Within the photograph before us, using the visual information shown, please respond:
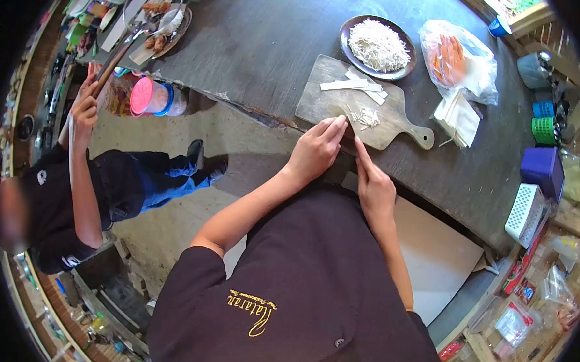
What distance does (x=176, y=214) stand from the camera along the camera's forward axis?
1586mm

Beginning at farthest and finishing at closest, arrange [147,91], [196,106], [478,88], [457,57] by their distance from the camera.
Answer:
[196,106]
[147,91]
[457,57]
[478,88]

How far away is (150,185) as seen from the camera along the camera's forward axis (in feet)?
2.603

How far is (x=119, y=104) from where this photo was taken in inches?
44.91

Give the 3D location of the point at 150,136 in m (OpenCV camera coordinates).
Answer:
(-1.352, -0.439, 1.571)

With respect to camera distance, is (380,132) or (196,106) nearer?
(380,132)

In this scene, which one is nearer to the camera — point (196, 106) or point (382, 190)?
point (382, 190)

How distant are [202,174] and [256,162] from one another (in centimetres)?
41.5

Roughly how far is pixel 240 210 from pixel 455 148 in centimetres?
53.7

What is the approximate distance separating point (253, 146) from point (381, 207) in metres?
1.226

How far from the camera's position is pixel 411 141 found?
395 mm

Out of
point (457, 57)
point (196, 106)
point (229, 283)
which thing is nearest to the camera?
point (229, 283)

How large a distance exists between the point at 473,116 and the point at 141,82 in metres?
1.724

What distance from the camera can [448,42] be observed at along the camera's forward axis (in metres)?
0.277

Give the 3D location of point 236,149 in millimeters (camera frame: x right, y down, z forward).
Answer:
(-392, -229, 1410)

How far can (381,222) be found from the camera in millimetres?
341

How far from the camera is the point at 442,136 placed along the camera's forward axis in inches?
14.90

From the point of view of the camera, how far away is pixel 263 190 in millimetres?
389

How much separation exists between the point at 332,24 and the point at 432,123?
347 mm

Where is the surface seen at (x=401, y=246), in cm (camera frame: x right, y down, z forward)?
(39.0, 22.7, 59.6)

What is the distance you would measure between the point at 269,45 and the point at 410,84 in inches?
13.82

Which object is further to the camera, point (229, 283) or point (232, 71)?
point (232, 71)

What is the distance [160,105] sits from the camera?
1.203 meters
